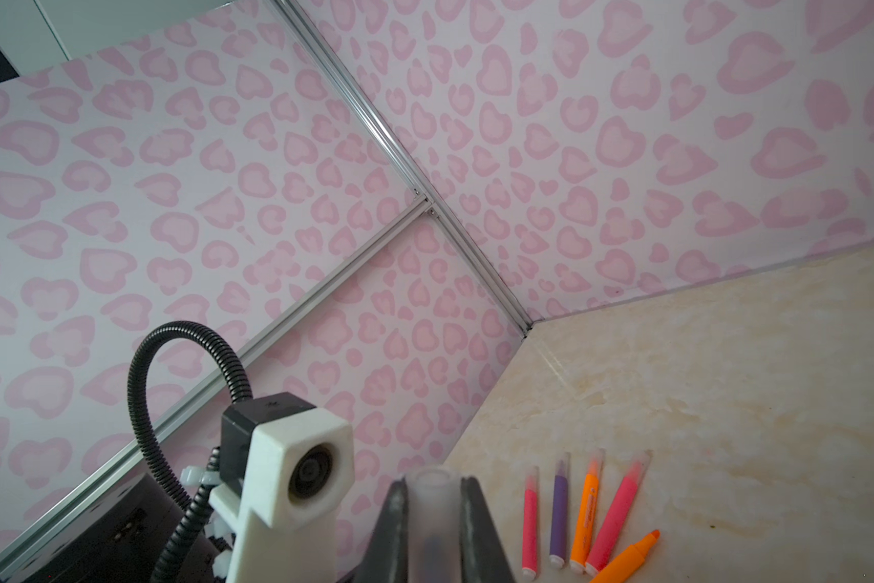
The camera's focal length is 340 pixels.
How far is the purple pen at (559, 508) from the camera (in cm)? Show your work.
True span ≈ 12.9 cm
Edges: (557, 567), (561, 456)
Span in pixels = √((561 − 557)² + (567 − 456)²) = 111 px
Distance from the camera = focal length × true span ÷ span in pixels = 340 × 12.9 ÷ 111 = 39.5 cm
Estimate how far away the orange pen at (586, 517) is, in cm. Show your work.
True span ≈ 13.8 cm
Edges: (576, 573), (599, 449)
Span in pixels = √((599 − 576)² + (573 − 449)²) = 126 px
Distance from the camera = focal length × true span ÷ span in pixels = 340 × 13.8 ÷ 126 = 37.2 cm
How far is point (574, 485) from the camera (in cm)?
42.5
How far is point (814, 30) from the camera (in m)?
0.352
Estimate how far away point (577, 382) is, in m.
0.570
